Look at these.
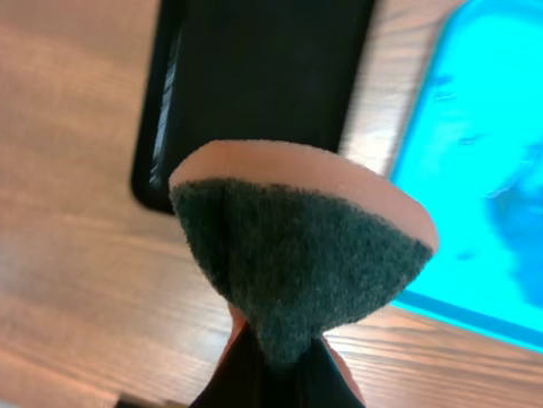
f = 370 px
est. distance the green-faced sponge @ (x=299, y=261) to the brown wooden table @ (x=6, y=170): 44.5 cm
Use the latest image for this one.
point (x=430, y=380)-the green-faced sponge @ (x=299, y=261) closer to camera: the green-faced sponge @ (x=299, y=261)
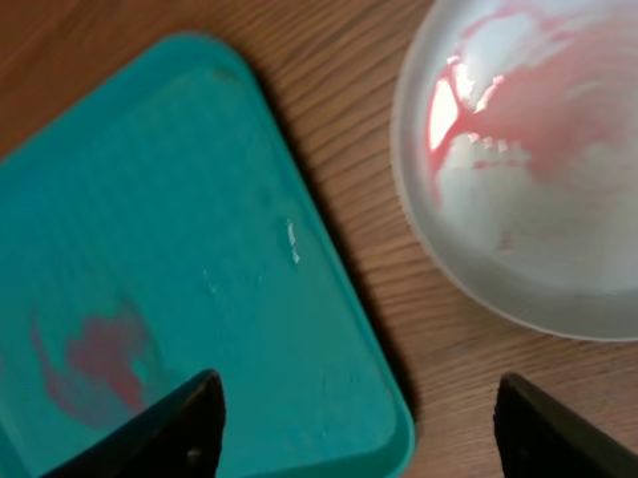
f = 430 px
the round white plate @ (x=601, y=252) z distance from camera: 19.7 cm
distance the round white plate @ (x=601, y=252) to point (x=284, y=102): 18.9 cm
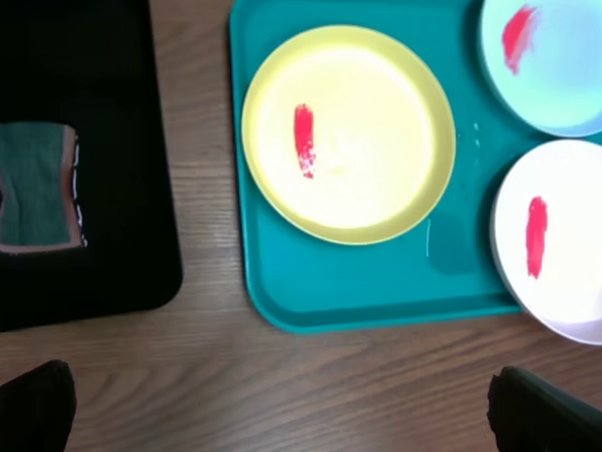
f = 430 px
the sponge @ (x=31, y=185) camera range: 29.5 cm
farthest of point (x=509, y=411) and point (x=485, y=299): point (x=485, y=299)
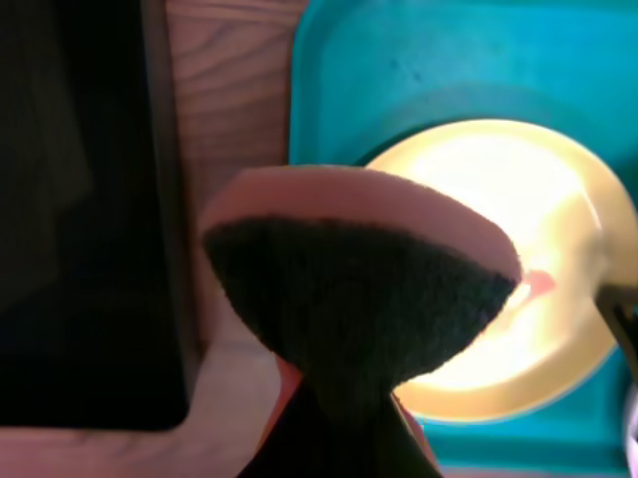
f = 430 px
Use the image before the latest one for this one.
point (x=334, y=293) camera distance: 37.0 cm
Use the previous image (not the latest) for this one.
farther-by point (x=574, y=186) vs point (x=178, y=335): 8.6 cm
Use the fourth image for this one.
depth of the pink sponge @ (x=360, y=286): 7.5 cm
